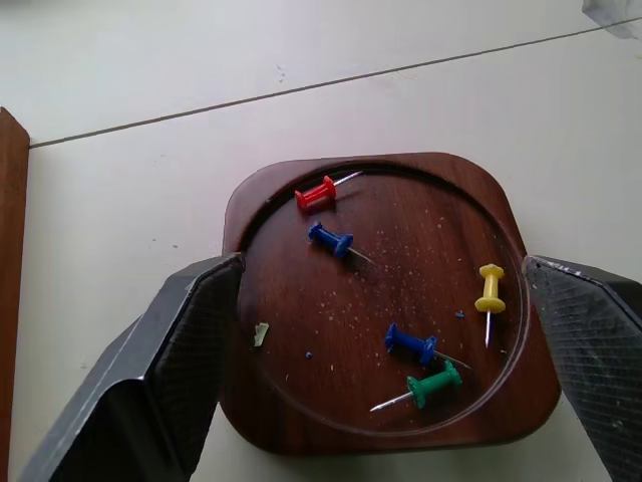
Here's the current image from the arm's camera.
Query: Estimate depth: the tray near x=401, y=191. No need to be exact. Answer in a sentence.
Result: I'd estimate 15 cm.
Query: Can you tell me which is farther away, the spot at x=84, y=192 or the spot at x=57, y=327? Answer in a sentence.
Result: The farther one is the spot at x=84, y=192.
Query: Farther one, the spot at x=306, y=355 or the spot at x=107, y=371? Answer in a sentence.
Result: The spot at x=306, y=355 is further away.
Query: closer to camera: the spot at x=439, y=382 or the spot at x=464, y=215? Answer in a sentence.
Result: That's the spot at x=439, y=382.
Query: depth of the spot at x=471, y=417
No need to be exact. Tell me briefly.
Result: Around 11 cm.
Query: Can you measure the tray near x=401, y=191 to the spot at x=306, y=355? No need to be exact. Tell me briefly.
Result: roughly 7 cm
